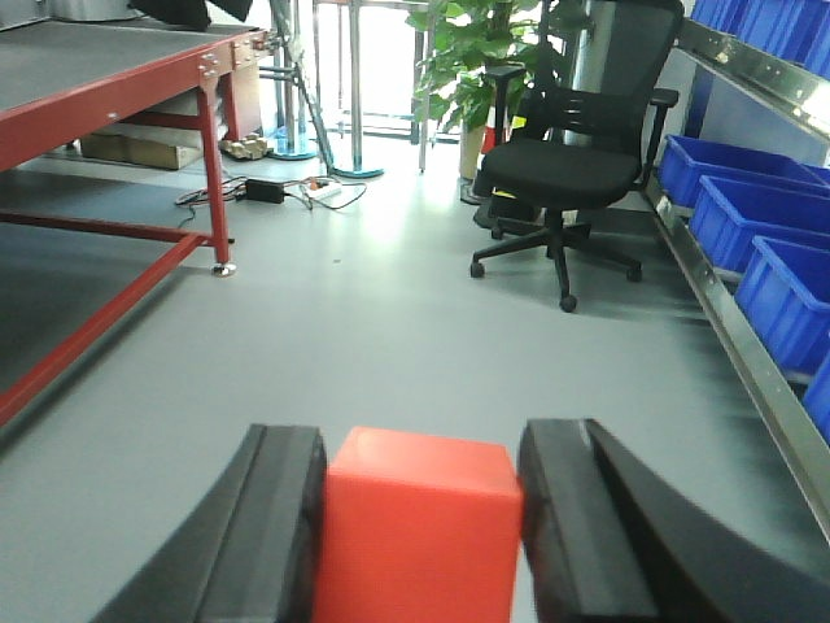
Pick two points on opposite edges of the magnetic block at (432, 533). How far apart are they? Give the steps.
True span ≈ 2.9 cm
Opposite edges: (323, 523), (519, 542)
Span in the image = sqrt((519 - 323)^2 + (542 - 523)^2) = 197 px
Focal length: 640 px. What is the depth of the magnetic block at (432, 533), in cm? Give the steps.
Depth = focal length * true span / span in the image = 640 * 2.9 / 197 = 9.4 cm
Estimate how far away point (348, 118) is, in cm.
390.0
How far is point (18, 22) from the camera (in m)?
2.118
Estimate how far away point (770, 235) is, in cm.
162.8
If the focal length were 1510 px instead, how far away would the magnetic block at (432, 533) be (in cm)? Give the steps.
Depth = focal length * true span / span in the image = 1510 * 2.9 / 197 = 22.2 cm
